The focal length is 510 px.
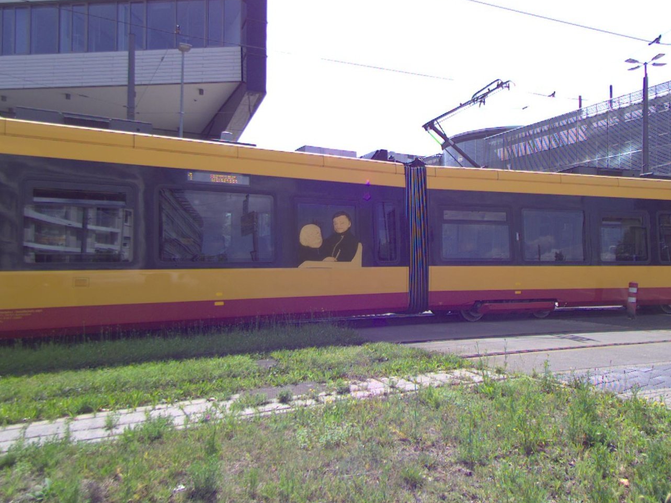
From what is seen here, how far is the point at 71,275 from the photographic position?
7.88 meters

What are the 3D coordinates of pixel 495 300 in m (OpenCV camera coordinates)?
(3.54, 1.05, 11.19)

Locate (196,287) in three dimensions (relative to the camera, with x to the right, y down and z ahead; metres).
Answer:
(-2.28, 0.56, 8.69)

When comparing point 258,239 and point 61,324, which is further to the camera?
point 258,239

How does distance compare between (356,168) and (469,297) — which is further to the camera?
(469,297)

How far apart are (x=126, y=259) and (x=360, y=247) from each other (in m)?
4.34

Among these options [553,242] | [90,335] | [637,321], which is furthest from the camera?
[553,242]

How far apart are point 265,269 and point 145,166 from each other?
2545mm

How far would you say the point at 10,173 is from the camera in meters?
7.65

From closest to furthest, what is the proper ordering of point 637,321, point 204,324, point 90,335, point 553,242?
point 90,335 → point 204,324 → point 637,321 → point 553,242

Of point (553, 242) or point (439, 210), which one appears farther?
point (553, 242)

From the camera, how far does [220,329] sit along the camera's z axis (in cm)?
874

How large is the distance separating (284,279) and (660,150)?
69.2 m

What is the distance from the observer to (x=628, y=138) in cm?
7536

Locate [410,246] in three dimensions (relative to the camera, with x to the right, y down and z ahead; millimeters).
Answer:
(1572, -105, 10643)

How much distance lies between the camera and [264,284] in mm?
9219

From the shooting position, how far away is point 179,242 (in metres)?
8.52

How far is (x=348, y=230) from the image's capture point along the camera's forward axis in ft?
42.7

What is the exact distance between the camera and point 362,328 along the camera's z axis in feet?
31.9

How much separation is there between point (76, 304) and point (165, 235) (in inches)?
62.9

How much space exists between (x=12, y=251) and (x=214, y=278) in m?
2.90

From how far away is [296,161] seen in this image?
964 cm

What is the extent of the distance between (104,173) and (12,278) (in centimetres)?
190
